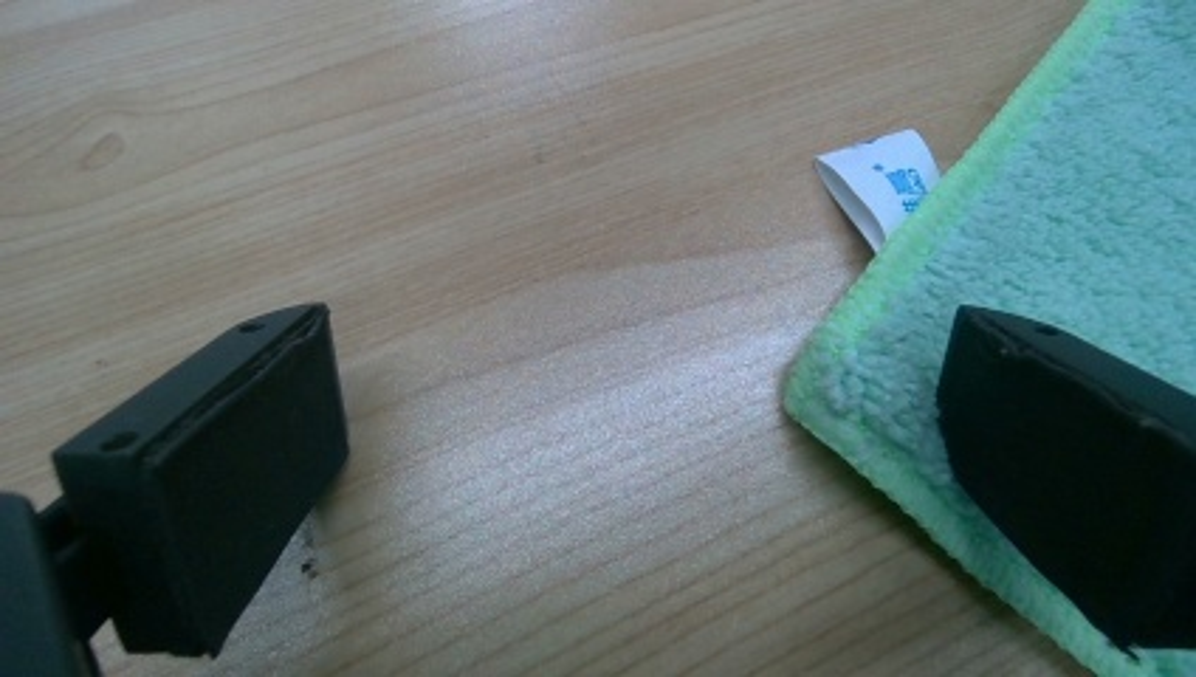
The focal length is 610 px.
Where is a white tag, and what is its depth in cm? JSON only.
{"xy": [878, 176], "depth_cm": 11.6}
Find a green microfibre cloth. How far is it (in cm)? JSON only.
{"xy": [1047, 235], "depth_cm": 10.1}
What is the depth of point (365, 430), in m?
0.097
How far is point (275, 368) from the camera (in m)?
0.069
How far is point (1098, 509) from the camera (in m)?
0.064
